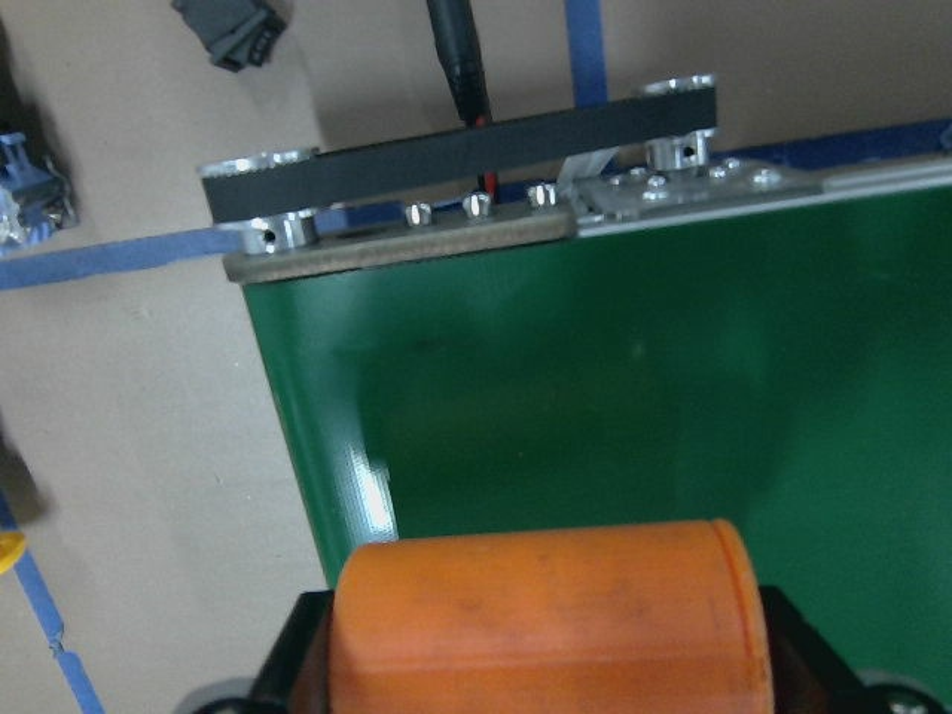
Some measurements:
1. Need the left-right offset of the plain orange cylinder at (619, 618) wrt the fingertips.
Right by 0.5in.
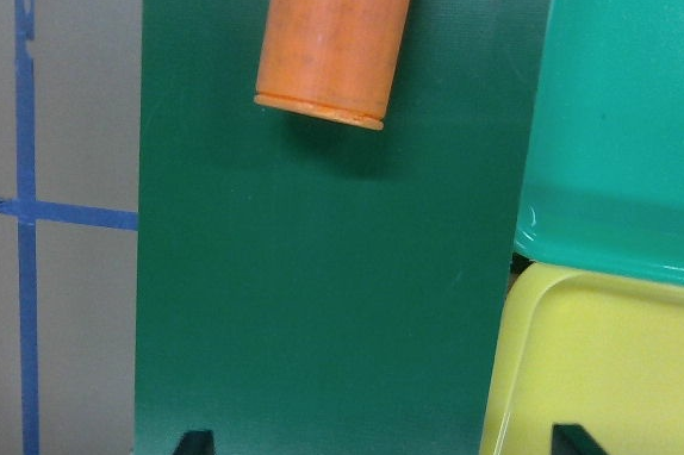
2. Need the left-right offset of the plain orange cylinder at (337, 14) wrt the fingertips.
Left by 0.5in.
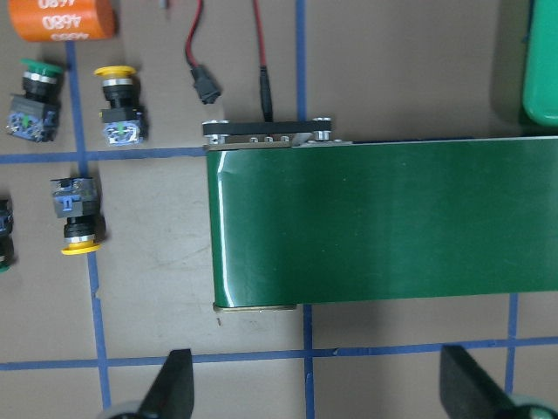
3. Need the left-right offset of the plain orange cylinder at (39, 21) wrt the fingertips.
Left by 9.5in.
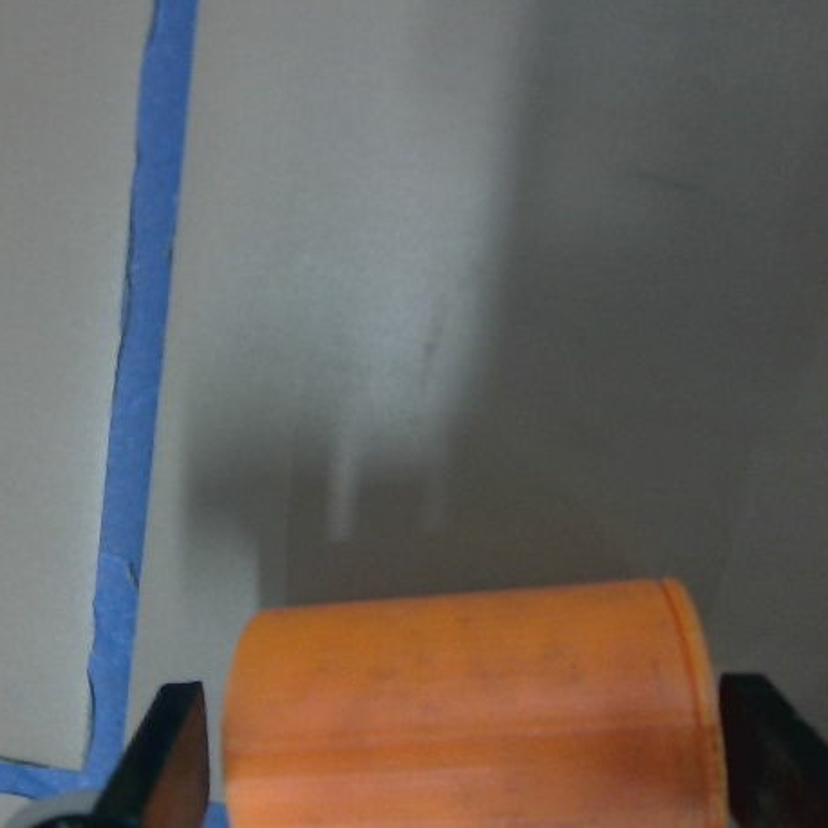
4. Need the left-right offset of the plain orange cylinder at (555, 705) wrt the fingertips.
Right by 0.6in.
